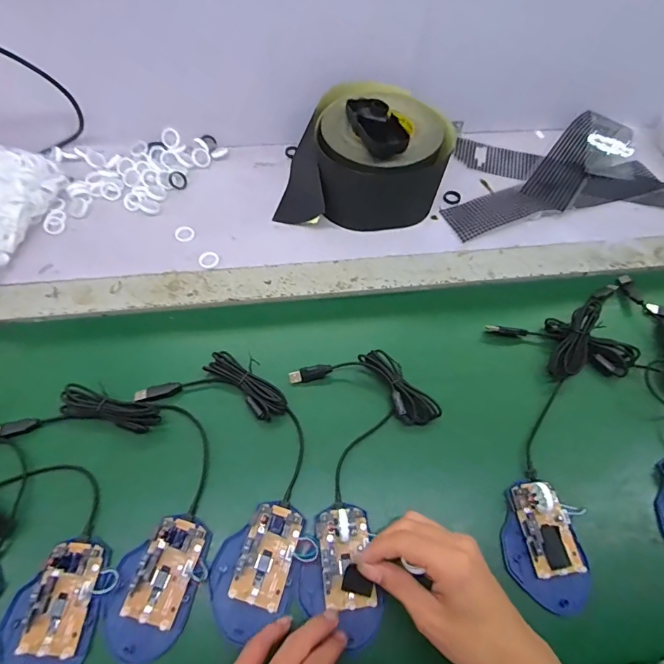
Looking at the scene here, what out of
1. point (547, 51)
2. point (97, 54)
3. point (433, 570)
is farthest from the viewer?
point (547, 51)

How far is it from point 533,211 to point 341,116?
306 mm

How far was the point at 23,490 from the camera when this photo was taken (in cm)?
39.8

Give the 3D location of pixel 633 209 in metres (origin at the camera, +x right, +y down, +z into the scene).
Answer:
(0.455, -0.185, 0.639)

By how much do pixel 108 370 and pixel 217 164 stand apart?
1.119ft

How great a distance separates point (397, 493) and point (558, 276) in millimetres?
363

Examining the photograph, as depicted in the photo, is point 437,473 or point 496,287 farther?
point 496,287

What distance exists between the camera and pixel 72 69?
0.522m

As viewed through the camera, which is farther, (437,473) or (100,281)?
(100,281)

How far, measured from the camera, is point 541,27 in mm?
599

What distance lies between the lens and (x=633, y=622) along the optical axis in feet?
1.260

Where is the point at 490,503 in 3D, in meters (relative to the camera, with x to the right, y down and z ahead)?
(0.156, 0.168, 0.415)

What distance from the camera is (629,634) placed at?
0.378m

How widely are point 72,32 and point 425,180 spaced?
0.457 meters

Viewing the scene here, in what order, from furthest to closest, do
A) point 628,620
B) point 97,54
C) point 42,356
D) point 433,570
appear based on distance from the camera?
point 97,54, point 42,356, point 628,620, point 433,570

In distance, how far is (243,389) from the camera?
0.453 metres

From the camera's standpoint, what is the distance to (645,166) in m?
0.685

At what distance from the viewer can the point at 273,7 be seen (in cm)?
56.6

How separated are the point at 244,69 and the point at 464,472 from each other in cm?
61.9

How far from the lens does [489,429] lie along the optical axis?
0.447m

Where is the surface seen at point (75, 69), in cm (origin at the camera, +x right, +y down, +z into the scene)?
(-31.8, -32.5, 52.6)

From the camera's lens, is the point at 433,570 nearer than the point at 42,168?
Yes

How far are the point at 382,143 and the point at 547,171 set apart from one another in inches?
12.76
